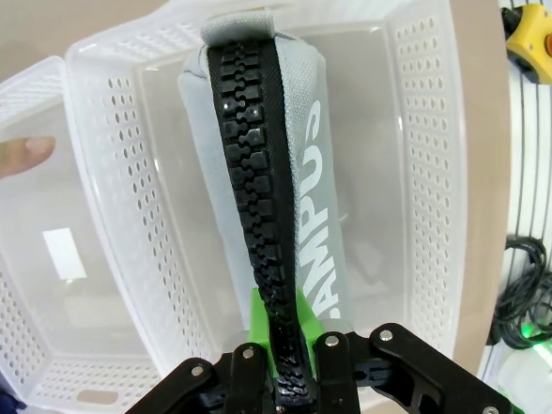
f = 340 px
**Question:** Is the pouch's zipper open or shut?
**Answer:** Shut

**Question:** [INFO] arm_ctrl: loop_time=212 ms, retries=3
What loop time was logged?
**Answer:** 212 ms

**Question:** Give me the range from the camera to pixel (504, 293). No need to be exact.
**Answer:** Approximately 0.44m.

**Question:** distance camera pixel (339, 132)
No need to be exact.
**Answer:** Roughly 0.24m from the viewpoint.

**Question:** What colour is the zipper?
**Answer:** The zipper is black.

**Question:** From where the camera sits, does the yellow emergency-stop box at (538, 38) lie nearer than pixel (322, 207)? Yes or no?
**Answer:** no

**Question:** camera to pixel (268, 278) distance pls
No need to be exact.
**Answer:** It's 0.12m away.

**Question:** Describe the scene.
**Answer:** A black gripper with green fingertips reaches over a pouch with a chunky zipper, which lies in a plastic basket. A second basket sits to the left, with a fingertip visible above it. Cables and a yellow device are at the right edge.

